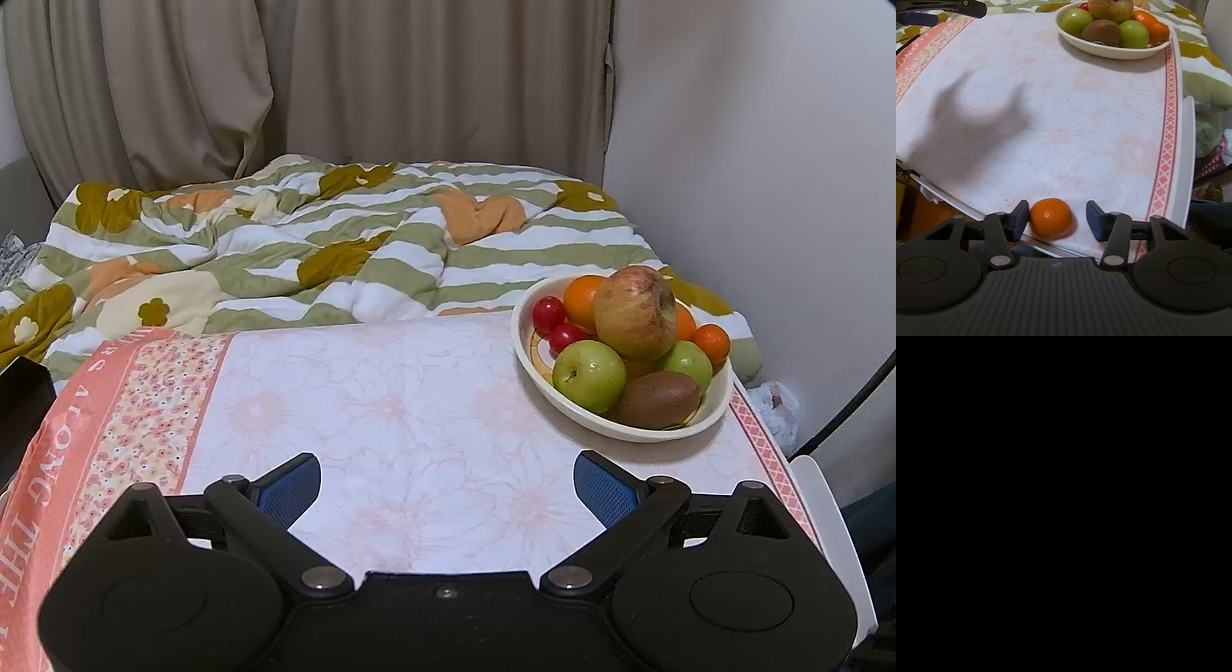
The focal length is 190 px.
| d_depth(pixel (x=1203, y=86), pixel (x=1190, y=150)) | 21 cm |
| line length the orange located at (x=1052, y=217) to pixel (x=965, y=189) | 12 cm |
| sensor-to-orange located at (x=1052, y=217) distance | 13 cm |
| camera-to-pixel (x=921, y=47) distance | 33 cm |
| pixel (x=995, y=186) z distance from camera | 19 cm |
| distance camera to pixel (x=965, y=189) | 19 cm |
| viewer distance to pixel (x=1114, y=194) | 18 cm |
